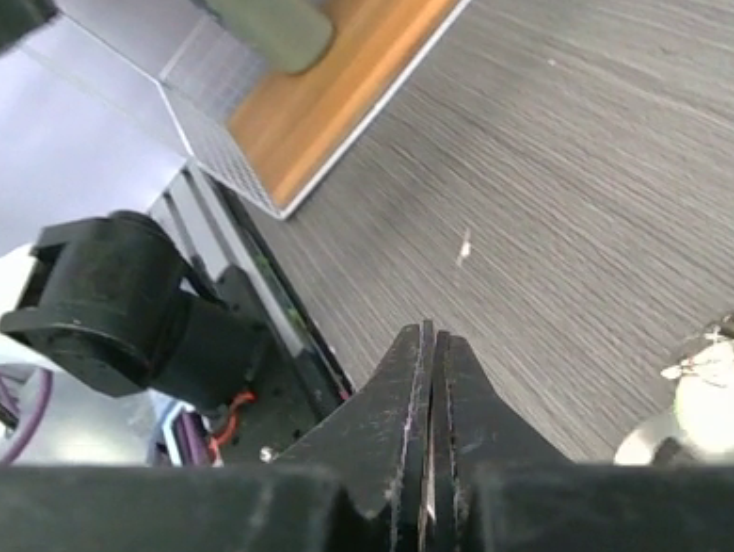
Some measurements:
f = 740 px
Which is nearer to us in this shot, the point at (578, 366) or the point at (616, 511)? -> The point at (616, 511).
Compared to the point at (36, 355), how much farther from the lens is the point at (337, 93)? -> Approximately 139 mm.
What's the camera depth reading for the point at (629, 211)? -> Approximately 334 mm.
